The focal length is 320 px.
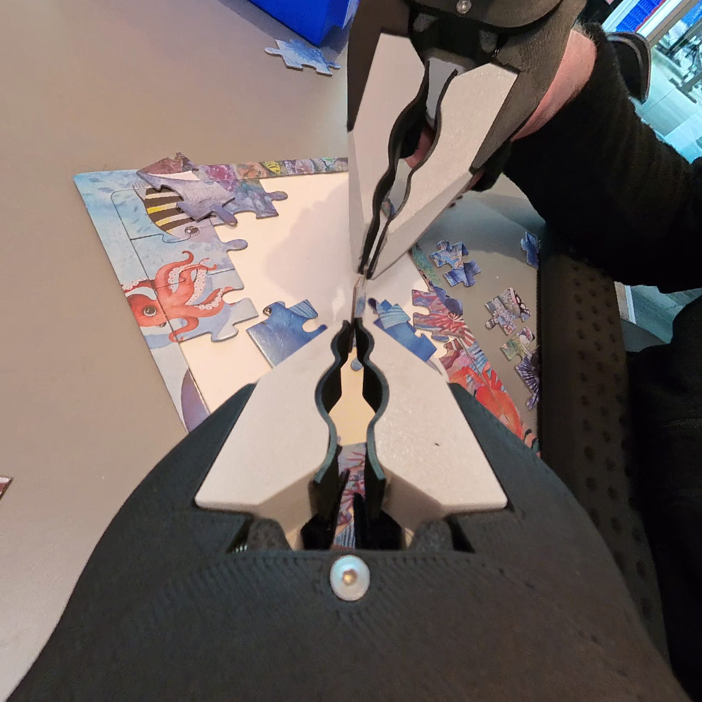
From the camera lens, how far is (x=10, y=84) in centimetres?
19.3

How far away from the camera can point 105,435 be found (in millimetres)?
149

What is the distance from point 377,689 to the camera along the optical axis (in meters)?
0.038

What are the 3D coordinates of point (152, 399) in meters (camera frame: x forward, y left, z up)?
(0.162, 0.100, -0.025)

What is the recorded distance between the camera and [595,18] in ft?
4.605

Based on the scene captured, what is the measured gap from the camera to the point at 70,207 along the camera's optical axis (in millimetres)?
181

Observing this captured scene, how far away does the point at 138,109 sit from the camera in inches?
8.68

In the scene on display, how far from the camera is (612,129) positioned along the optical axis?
242mm

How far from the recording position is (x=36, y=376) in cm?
14.8

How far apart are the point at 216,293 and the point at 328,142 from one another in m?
0.181

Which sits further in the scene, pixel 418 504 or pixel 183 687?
pixel 418 504

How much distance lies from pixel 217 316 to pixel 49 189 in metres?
0.112

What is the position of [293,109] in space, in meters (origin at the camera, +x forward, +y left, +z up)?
(0.280, 0.049, 0.207)

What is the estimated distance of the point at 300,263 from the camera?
225 mm

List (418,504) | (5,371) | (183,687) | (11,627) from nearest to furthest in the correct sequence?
(183,687)
(418,504)
(11,627)
(5,371)

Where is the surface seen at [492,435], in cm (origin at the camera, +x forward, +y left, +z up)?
(7.8, -3.4, -2.1)

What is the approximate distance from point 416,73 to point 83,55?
233 millimetres

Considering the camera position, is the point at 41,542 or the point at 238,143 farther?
the point at 238,143

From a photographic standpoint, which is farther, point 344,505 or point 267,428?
point 344,505

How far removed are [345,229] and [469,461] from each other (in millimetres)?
219

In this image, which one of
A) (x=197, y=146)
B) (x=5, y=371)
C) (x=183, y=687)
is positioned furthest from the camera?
(x=197, y=146)

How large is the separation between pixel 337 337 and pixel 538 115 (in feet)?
0.586

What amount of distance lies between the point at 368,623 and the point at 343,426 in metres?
0.151
